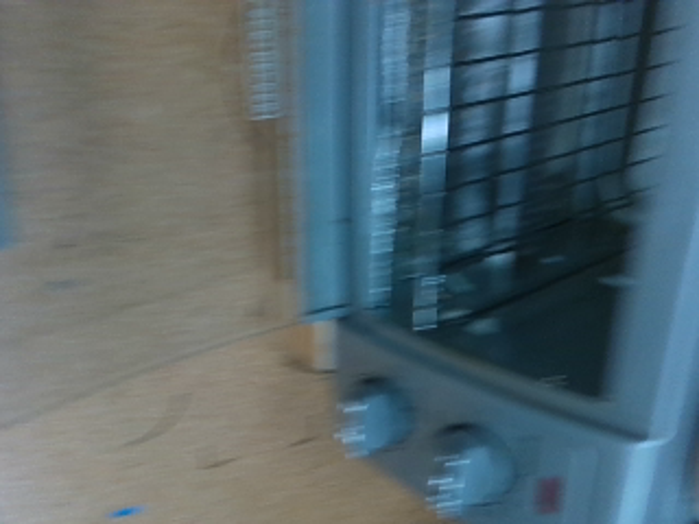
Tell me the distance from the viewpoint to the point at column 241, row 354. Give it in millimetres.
426 mm

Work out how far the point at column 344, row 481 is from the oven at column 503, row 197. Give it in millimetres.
259 mm

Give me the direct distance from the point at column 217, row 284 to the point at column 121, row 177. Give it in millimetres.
87 mm

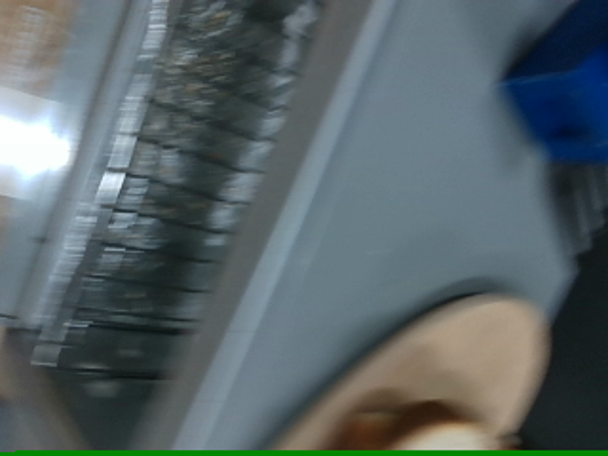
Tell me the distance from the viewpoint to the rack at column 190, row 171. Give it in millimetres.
361 mm

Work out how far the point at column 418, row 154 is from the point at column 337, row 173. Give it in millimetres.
37 mm

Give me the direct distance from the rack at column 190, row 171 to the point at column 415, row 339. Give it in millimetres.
190 mm

